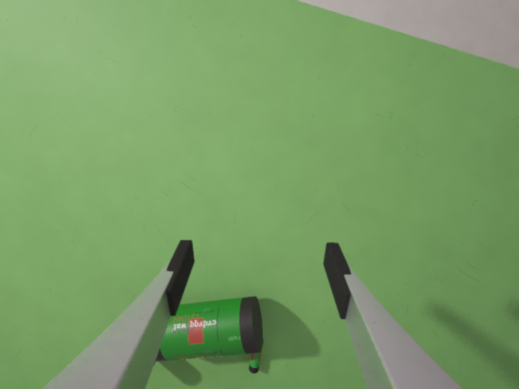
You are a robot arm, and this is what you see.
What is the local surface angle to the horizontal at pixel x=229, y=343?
5°.

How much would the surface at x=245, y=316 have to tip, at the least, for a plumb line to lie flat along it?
35°.

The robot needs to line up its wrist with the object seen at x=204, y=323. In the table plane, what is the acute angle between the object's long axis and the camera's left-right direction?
11°.

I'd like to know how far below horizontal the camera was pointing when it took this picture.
75°.

